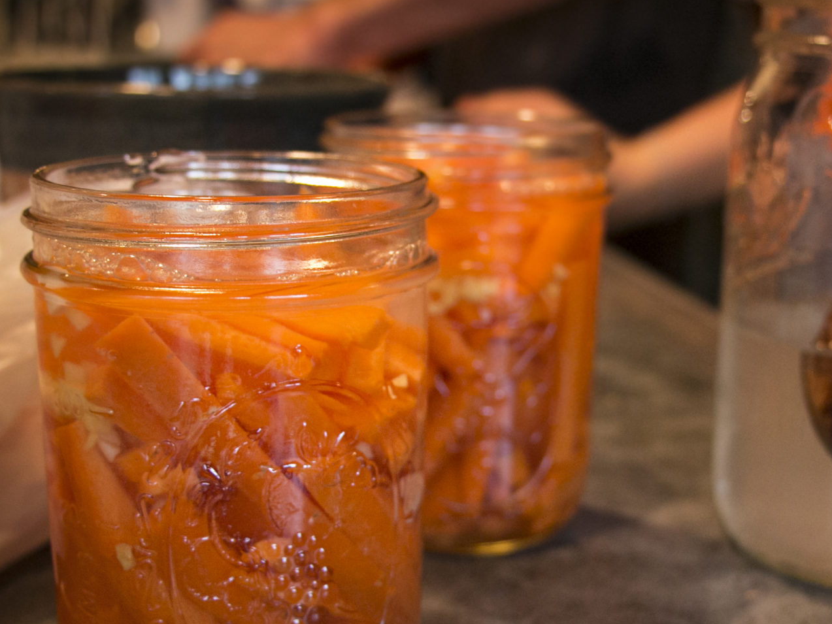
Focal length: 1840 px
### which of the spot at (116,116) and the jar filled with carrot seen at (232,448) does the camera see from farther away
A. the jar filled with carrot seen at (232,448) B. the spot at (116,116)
B.

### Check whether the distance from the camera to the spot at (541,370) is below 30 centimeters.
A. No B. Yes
A.

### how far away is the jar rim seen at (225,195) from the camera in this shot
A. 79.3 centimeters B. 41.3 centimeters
B.

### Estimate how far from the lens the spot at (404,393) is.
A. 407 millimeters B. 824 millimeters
A.

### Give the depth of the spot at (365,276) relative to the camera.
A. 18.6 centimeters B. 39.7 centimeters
B.

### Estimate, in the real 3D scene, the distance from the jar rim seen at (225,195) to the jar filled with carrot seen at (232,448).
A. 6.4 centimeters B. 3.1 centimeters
A.

